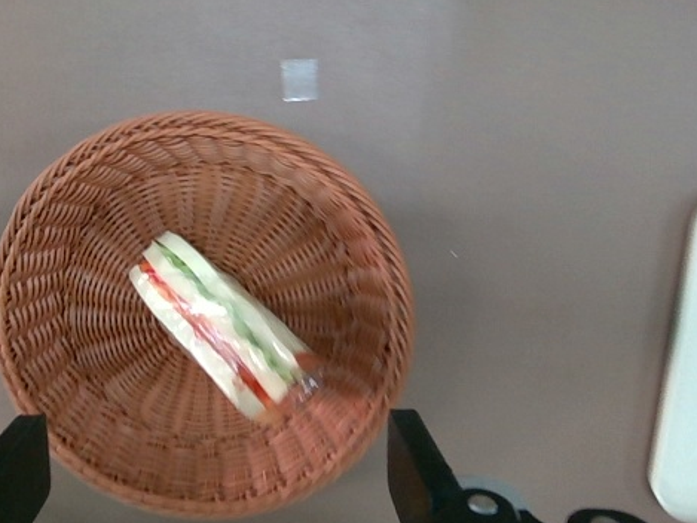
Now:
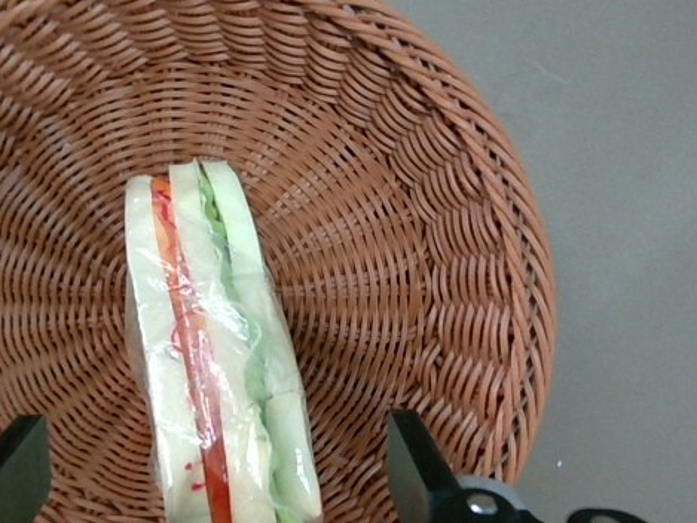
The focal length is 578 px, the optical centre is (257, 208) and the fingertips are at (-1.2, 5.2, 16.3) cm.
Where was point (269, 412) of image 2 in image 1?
[254, 337]
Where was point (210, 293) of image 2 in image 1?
[198, 303]
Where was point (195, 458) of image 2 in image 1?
[234, 377]
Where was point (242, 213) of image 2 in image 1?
[193, 256]
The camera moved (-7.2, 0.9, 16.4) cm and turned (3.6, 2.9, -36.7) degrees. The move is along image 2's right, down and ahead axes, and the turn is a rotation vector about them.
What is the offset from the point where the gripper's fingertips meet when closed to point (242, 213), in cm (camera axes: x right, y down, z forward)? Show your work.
Same point in image 1: (193, 256)
Lens distortion: small
Corrected for the turn = (193, 256) rotated by (-3.6, -2.9, 36.7) degrees = (137, 233)
Disparity in x = 137 - 242 = -105 px
Pixels from centre = 137 - 257 = -120 px
Depth = (focal length * move right - pixels from centre * move ahead) / disparity = (578 * (-7.2) - (-120) * 16.4) / (-105) = (-4161.6 - (-1968)) / (-105) = -2193.6 / (-105) = 20.9 cm
Right of the camera = (x - centre x) * depth / focal length = (242 - 257) * 20.9 / 578 = -0.5 cm
Down from the camera = (y - centre y) * depth / focal length = (213 - 208) * 20.9 / 578 = 0.2 cm
Offset = (right, down, depth) - fingertips = (-0.5, 0.2, 20.9) - (-1.2, 5.2, 16.3) = (0.7, -5.0, 4.6) cm
Would the fingertips close on that exact spot? no
